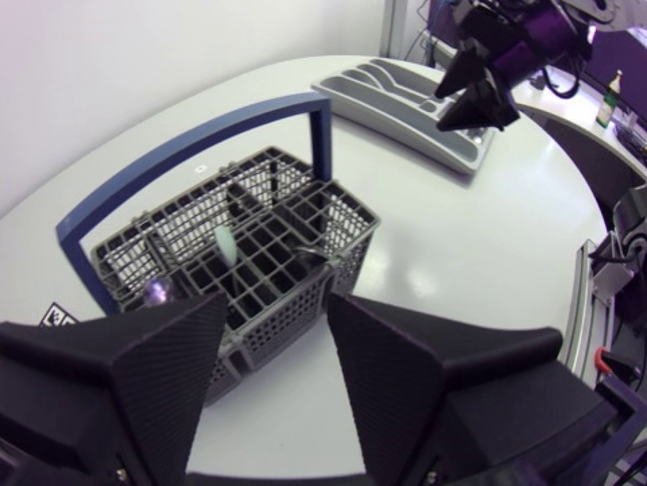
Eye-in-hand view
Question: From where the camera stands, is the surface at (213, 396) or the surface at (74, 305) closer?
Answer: surface at (213, 396)

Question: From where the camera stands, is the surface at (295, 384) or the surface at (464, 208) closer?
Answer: surface at (295, 384)

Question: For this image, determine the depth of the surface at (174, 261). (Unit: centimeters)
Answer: 21.8

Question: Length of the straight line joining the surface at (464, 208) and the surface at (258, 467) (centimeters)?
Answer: 44.0

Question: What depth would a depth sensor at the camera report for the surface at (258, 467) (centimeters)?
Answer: 22.5

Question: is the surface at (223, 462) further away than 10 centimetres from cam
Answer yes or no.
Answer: yes

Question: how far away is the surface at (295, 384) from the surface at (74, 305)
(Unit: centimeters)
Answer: 29.6

